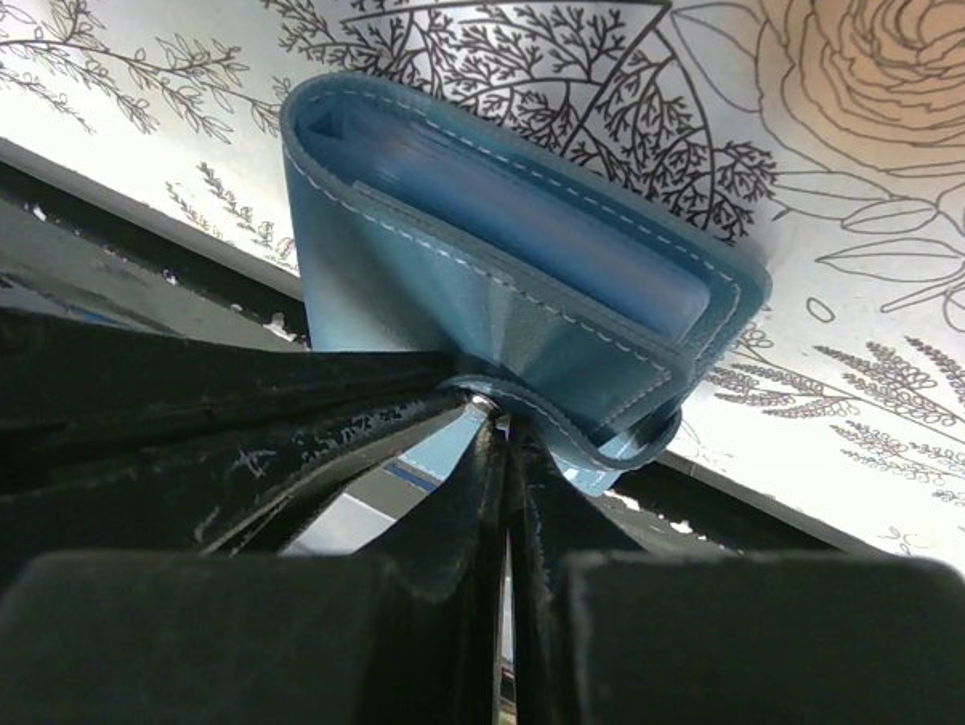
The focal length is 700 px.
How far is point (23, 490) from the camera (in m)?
0.079
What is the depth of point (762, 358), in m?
0.121
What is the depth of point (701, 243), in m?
0.102
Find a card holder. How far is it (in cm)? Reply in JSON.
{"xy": [489, 259], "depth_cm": 10.8}
